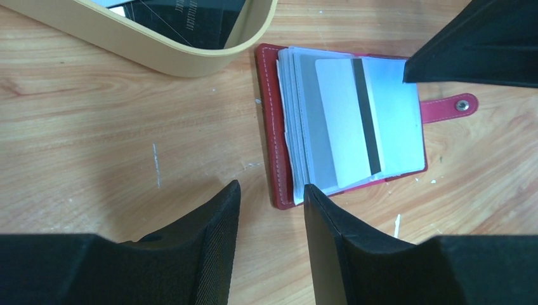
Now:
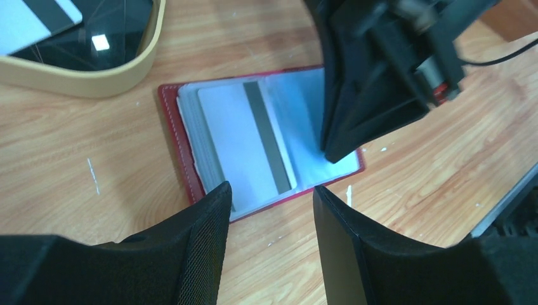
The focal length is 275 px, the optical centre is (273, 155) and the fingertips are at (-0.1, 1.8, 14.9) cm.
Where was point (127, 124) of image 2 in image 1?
[200, 112]
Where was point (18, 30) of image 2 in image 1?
out of view
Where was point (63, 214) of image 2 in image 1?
[118, 203]
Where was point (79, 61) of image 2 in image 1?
[173, 30]
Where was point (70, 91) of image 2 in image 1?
[151, 62]
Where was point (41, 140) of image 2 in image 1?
[108, 114]
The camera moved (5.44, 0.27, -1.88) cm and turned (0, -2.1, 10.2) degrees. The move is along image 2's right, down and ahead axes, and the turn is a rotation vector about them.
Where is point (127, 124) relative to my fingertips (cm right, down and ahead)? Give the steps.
Match in image 1: (200, 112)
Lens distortion: small
Without the rotation = (200, 112) rotated by (0, 2.1, -10.2) degrees = (204, 125)
Disparity in x = 204 - 127 = 77 px
Pixels from centre = 204 - 273 = -69 px
Depth = (focal length * move right - pixels from centre * move ahead) / disparity = (275 * 5.44 - (-69) * (-1.88)) / 77 = (1496 - 129.72) / 77 = 1366.28 / 77 = 17.7 cm
Right of the camera = (x - centre x) * depth / focal length = (127 - 273) * 17.7 / 275 = -9.4 cm
Down from the camera = (y - centre y) * depth / focal length = (124 - 155) * 17.7 / 275 = -2.0 cm
From the fingertips = (right, down, depth) - fingertips = (-9.4, -2.0, 17.7) - (-0.1, 1.8, 14.9) = (-9.3, -3.8, 2.8) cm
Between the fingers? no
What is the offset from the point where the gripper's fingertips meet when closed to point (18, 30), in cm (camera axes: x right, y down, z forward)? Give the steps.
Match in image 1: out of view, so can't triangulate
Estimated depth ≈ 13.8 cm
Right of the camera ≈ -13.0 cm
Down from the camera ≈ -6.3 cm
From the fingertips = (right, down, depth) - fingertips = (-13.0, -6.3, 13.8) - (-0.1, 1.8, 14.9) = (-12.9, -8.1, -1.1) cm
Between the fingers? no
